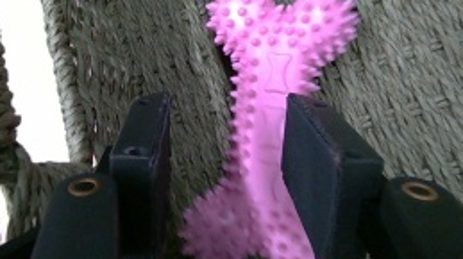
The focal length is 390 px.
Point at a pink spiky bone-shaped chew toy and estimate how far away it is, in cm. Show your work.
Position in the image: (279, 40)
Edges: (254, 253), (284, 7)
Size in pixels = sqrt((284 - 254)^2 + (253 - 7)^2) = 248 px
Real size ≈ 9.7 cm
Depth = focal length * real size / size in pixels = 390 * 9.7 / 248 = 15.3 cm
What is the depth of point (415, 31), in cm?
16.6
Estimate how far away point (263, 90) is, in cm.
14.5
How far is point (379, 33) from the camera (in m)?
0.169
